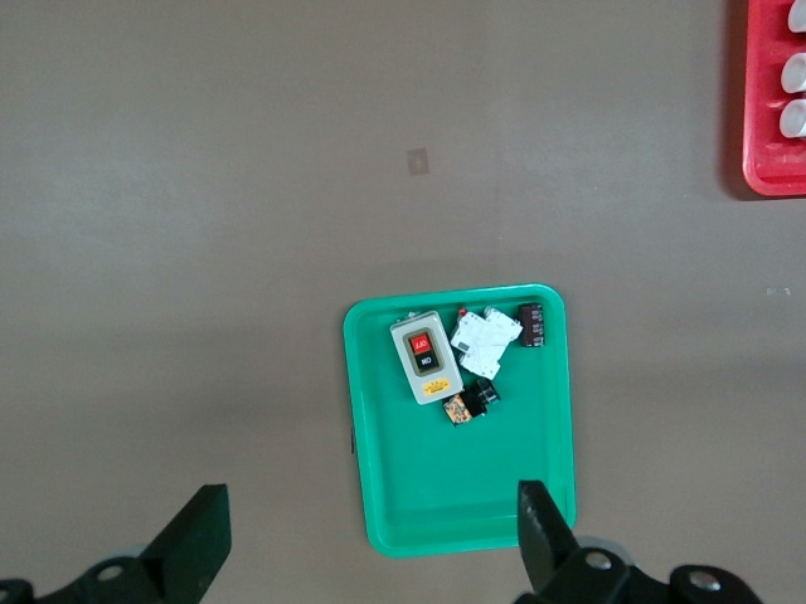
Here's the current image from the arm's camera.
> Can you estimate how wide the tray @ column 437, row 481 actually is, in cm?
26.5 centimetres.
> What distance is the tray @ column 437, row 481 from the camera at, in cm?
62.9 centimetres.
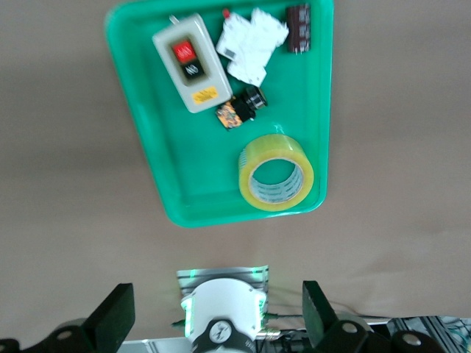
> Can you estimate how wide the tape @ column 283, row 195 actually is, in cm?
10.7 centimetres.
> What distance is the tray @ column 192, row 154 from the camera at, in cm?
44.2 centimetres.
